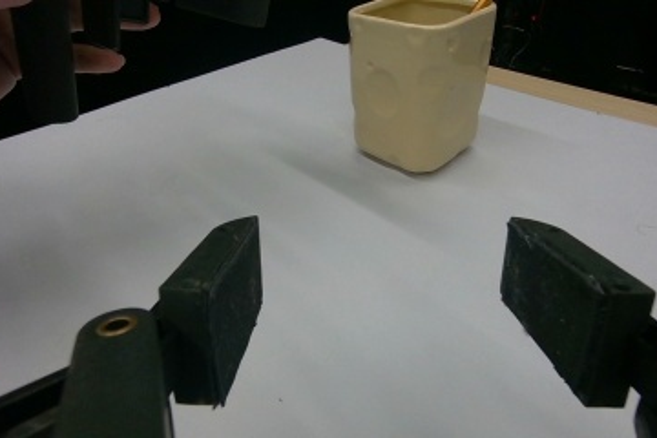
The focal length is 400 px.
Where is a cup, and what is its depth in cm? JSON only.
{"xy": [420, 77], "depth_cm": 24.7}
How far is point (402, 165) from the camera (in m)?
0.296
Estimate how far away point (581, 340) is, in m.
0.072
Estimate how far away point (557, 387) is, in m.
0.172
